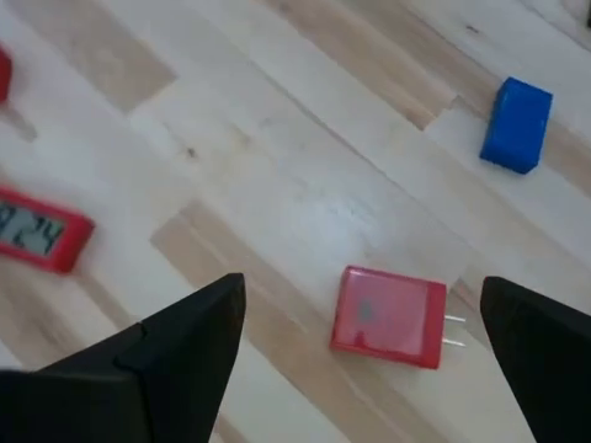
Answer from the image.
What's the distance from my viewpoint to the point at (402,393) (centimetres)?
~21.8 centimetres
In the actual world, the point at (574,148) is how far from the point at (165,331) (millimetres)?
~308 millimetres
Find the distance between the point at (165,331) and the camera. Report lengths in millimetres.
~73 millimetres
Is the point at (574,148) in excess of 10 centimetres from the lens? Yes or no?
yes
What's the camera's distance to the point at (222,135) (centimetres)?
~26.7 centimetres
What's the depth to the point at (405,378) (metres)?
~0.221 metres
